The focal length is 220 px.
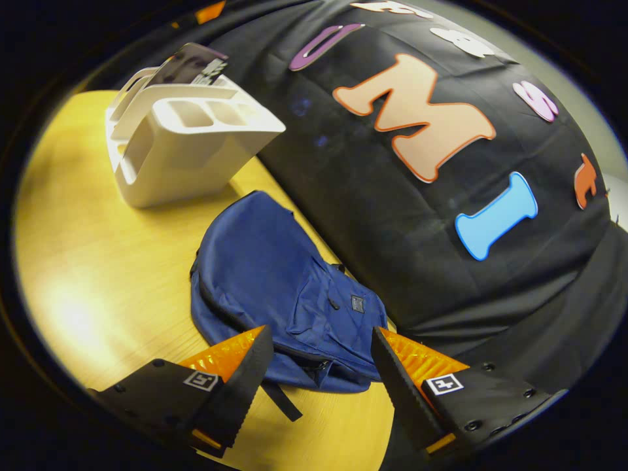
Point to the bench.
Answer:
[93,275]

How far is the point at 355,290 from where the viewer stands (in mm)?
391

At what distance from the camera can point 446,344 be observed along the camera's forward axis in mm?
545

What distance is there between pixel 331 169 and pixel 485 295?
25.12 inches

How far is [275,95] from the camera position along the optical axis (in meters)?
0.525

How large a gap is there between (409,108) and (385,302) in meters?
0.639

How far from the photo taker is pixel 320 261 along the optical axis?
1.208ft

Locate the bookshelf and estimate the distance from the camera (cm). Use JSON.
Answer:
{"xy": [185, 150], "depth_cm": 17.4}

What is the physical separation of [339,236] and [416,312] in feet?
1.217

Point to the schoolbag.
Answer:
(277, 288)

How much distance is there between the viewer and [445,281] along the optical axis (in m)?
0.504

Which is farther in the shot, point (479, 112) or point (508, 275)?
point (508, 275)

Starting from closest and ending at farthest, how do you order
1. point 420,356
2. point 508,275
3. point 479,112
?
point 420,356
point 479,112
point 508,275

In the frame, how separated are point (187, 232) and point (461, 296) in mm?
697

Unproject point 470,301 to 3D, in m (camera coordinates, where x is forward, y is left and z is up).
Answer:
(0.486, -0.478, -0.229)

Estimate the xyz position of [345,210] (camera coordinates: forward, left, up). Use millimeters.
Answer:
(564, -86, 76)

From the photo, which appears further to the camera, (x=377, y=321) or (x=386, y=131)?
(x=386, y=131)

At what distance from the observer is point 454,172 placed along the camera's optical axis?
16.35 inches

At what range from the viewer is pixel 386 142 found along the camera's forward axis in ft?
1.507
